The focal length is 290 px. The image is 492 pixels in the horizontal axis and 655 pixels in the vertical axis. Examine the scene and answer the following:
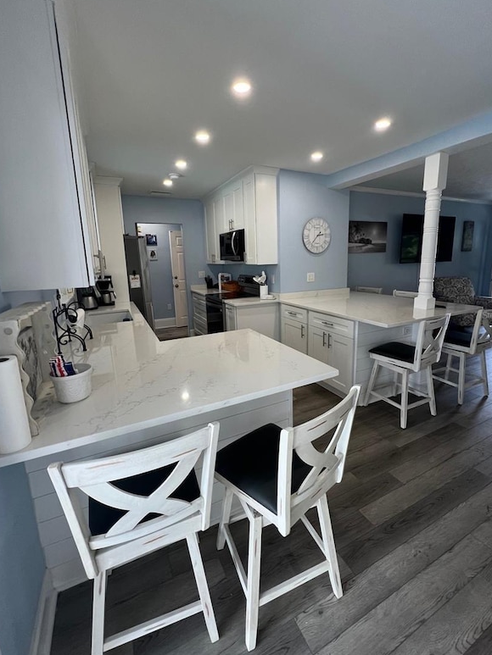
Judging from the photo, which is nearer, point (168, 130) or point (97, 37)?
point (97, 37)

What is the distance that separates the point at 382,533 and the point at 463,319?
3789 millimetres

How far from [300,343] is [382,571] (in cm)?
235

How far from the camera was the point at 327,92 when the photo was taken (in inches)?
73.0

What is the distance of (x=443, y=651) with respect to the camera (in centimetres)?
114

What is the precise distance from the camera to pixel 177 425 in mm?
1468

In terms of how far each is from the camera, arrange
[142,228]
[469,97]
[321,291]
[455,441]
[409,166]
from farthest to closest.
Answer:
[142,228] → [321,291] → [409,166] → [455,441] → [469,97]

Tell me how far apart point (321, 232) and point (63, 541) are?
386 cm

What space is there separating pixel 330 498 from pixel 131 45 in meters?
2.76

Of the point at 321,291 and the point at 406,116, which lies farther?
the point at 321,291

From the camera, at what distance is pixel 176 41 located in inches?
55.3

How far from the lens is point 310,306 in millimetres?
3300

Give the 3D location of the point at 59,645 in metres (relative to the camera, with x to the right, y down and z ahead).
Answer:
(-0.73, 1.24, 1.22)

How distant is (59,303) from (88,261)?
1145 mm

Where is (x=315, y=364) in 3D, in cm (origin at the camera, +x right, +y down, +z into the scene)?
(36, 19, 148)

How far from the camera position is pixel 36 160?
1.05 m

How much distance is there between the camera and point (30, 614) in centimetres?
113

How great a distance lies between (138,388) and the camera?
4.31ft

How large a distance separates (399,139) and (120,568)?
12.5 feet

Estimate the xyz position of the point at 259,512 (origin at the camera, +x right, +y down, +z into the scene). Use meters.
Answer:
(0.06, 0.70, 1.14)

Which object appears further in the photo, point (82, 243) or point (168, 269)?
point (168, 269)

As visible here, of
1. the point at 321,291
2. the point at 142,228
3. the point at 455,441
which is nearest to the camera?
the point at 455,441

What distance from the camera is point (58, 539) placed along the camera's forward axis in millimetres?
1358
